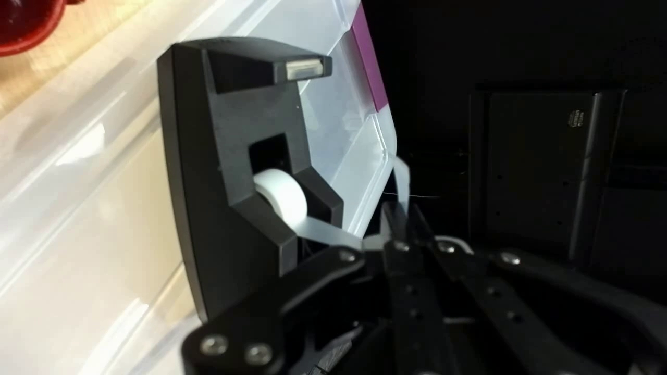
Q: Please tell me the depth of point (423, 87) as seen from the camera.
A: About 25.9in.
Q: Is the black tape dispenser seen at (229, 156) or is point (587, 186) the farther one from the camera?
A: Point (587, 186).
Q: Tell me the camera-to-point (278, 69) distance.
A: About 6.2in.
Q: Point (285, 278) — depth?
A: About 4.2in.
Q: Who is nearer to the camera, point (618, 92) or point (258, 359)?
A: Point (258, 359).
